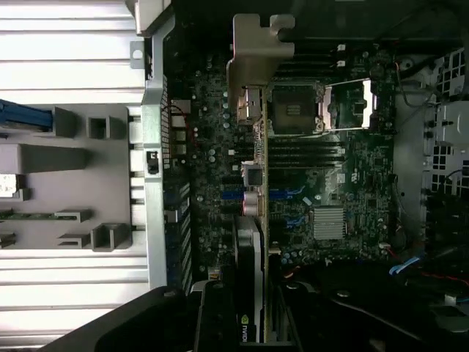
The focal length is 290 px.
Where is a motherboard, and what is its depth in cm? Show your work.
Pixel: (330, 208)
Edges: (187, 167), (392, 158)
Span in the image = √((392 − 187)² + (167 − 158)²) = 205 px
True span ≈ 28.8 cm
Depth = focal length × true span ÷ span in the image = 290 × 28.8 ÷ 205 = 40.7 cm
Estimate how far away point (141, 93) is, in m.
0.407
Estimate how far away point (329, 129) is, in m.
0.384
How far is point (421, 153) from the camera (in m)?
0.417
